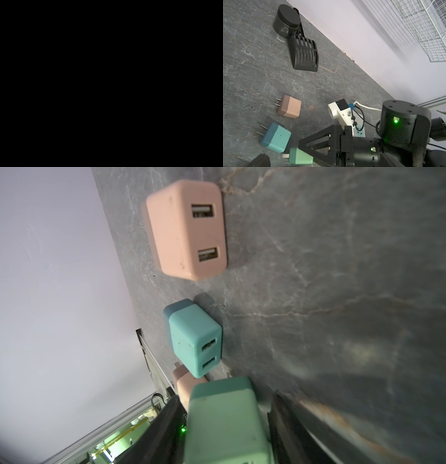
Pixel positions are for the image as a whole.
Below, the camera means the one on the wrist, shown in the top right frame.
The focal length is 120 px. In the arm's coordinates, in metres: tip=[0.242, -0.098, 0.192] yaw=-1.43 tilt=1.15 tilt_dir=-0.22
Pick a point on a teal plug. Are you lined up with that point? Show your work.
Teal plug: at (276, 139)
Going straight down, the gripper lands at: (262, 166)
Gap right in the picture ≈ 0.008 m
Gap up in the picture ≈ 0.040 m
Picture right, in the arm's axes = (cos(yaw), sin(yaw)) = (cos(-1.43), sin(-1.43)) = (0.140, -0.990)
Picture up, in the arm's axes = (-sin(yaw), cos(yaw)) = (0.990, 0.140)
Move = gap right × picture right + gap up × picture up = 0.008 × (0.140, -0.990) + 0.040 × (0.990, 0.140) = (0.041, -0.002) m
New position = tip + move = (0.242, -0.098) + (0.041, -0.002) = (0.283, -0.100) m
Distance to move = √(0.041² + (-0.002)²) = 0.041 m
Lined up (within 0.02 m)? 0.041 ≥ 0.02, so no
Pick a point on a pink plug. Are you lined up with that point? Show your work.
Pink plug: at (289, 107)
Going straight down, the gripper lands at: (262, 166)
Gap right in the picture ≈ 0.023 m
Gap up in the picture ≈ 0.107 m
Picture right, in the arm's axes = (cos(yaw), sin(yaw)) = (cos(-1.43), sin(-1.43)) = (0.140, -0.990)
Picture up, in the arm's axes = (-sin(yaw), cos(yaw)) = (0.990, 0.140)
Move = gap right × picture right + gap up × picture up = 0.023 × (0.140, -0.990) + 0.107 × (0.990, 0.140) = (0.109, -0.008) m
New position = tip + move = (0.242, -0.098) + (0.109, -0.008) = (0.351, -0.106) m
Distance to move = √(0.109² + (-0.008)²) = 0.109 m
Lined up (within 0.02 m)? 0.109 ≥ 0.02, so no
